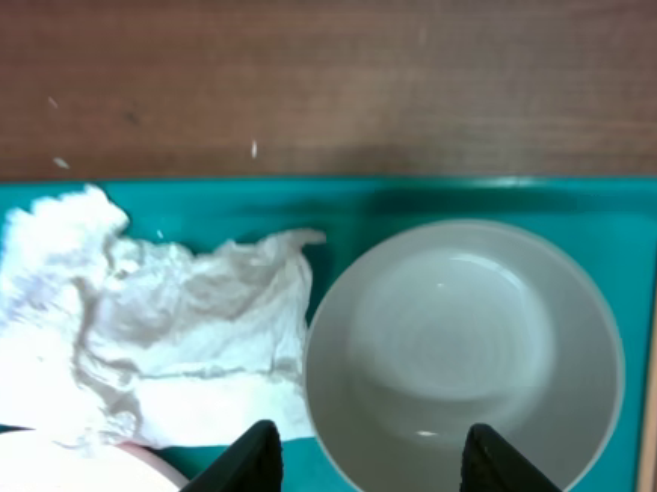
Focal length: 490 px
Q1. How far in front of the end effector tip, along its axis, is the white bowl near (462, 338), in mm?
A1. 124

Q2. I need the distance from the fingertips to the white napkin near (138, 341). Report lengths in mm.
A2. 143

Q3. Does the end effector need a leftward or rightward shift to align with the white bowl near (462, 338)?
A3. right

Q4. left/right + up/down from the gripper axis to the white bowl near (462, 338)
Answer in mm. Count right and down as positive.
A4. (43, 54)

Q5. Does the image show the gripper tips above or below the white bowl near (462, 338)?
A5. below

